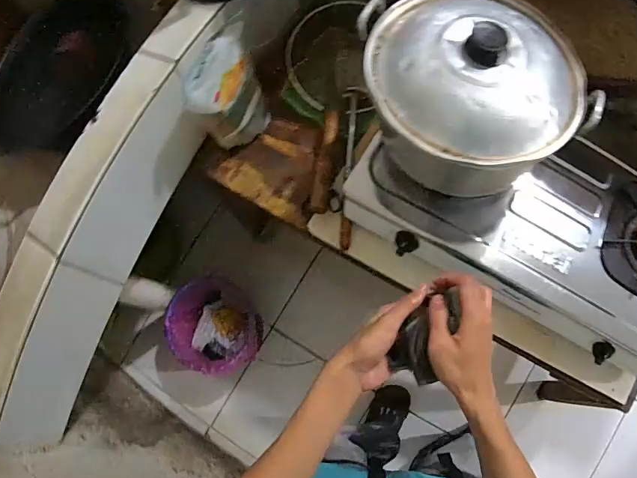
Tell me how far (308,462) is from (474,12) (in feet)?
2.008

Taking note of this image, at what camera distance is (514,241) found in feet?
2.399

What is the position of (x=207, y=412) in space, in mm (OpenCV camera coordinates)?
(-367, 547, 1368)

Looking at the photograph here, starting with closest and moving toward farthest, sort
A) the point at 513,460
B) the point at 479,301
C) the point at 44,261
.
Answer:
the point at 513,460 → the point at 479,301 → the point at 44,261

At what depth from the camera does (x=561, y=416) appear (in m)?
1.204

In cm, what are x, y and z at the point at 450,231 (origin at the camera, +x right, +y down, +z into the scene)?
(25.5, -1.6, 86.8)

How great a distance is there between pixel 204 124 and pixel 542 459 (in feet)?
4.340

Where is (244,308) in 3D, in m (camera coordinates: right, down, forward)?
(-0.224, 0.207, 1.366)

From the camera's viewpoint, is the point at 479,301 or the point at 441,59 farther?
the point at 441,59

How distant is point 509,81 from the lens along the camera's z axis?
535 mm

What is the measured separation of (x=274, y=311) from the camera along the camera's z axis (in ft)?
4.649

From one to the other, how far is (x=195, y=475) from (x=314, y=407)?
33.54 inches

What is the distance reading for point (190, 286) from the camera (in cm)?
129.7

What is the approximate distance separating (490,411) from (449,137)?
338 millimetres

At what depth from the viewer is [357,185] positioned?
0.801 m

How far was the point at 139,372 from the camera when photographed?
4.600ft

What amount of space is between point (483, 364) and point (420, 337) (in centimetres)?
7.0

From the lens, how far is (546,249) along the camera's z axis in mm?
711

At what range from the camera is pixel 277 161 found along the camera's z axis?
94.7 centimetres

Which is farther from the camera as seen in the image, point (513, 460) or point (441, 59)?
point (441, 59)

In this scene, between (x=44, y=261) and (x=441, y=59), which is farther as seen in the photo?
(x=44, y=261)

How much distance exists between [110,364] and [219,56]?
1.018m

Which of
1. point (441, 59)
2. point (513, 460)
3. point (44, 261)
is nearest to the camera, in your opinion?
point (513, 460)
